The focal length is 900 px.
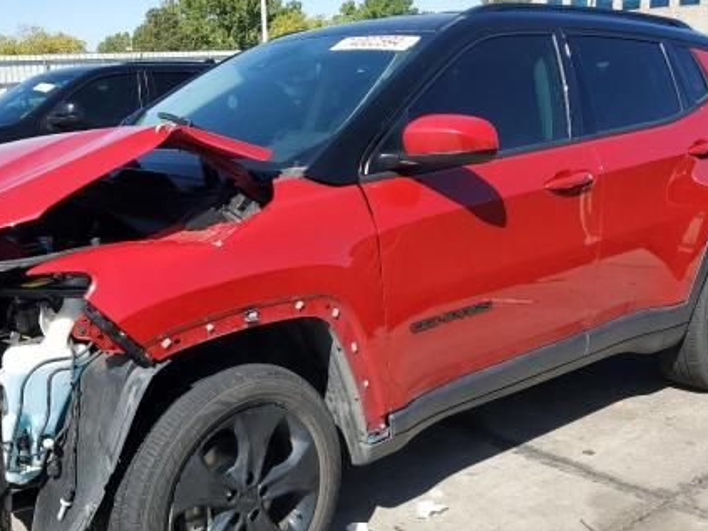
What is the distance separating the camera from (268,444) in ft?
9.28

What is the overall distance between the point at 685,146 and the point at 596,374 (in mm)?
1491

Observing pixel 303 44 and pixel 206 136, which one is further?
pixel 303 44

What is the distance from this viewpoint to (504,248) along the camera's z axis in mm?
3374

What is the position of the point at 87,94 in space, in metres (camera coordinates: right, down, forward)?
(-2.57, -1.65, 8.63)

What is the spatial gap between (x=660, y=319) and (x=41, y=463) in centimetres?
288

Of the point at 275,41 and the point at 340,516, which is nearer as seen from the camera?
the point at 340,516

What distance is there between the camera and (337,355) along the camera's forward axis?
9.60ft

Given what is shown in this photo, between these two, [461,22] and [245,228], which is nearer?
[245,228]

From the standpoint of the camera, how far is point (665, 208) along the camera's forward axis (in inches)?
161

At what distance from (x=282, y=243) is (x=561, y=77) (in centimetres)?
164

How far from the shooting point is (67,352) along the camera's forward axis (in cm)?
248

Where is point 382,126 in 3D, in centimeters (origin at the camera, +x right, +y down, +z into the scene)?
(9, -47, 310)

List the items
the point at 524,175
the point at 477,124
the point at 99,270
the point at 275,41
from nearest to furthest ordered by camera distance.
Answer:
the point at 99,270 → the point at 477,124 → the point at 524,175 → the point at 275,41

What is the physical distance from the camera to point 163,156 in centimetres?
339

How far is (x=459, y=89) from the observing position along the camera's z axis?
11.1ft

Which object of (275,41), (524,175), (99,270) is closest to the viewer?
(99,270)

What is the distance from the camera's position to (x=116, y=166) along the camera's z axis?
256cm

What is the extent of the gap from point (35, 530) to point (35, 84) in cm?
724

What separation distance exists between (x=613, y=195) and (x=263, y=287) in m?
1.79

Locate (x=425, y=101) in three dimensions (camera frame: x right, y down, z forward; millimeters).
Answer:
(253, -583, 3263)

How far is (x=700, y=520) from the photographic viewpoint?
351 cm

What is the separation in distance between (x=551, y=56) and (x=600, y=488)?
5.83 feet
